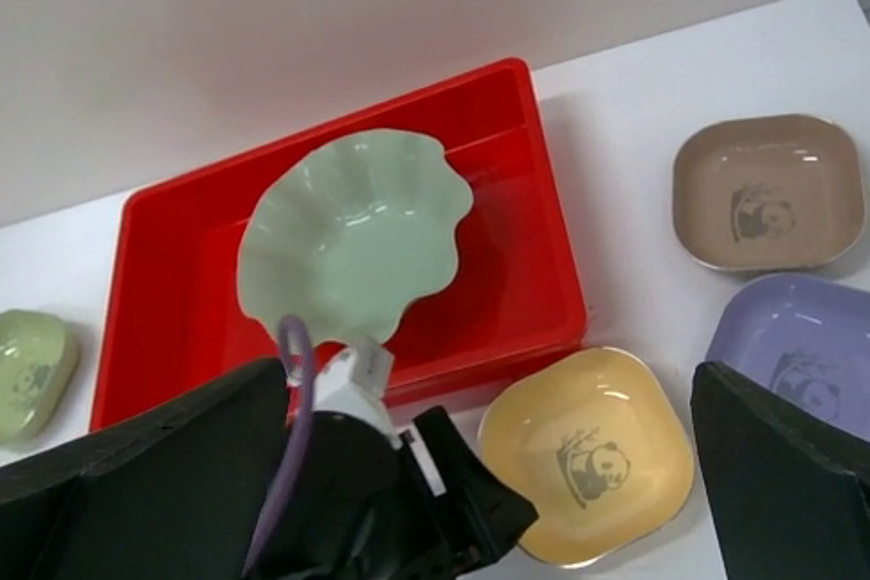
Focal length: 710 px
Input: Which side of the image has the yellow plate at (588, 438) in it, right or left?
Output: right
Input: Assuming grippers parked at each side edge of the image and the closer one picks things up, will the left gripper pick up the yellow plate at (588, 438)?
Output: no
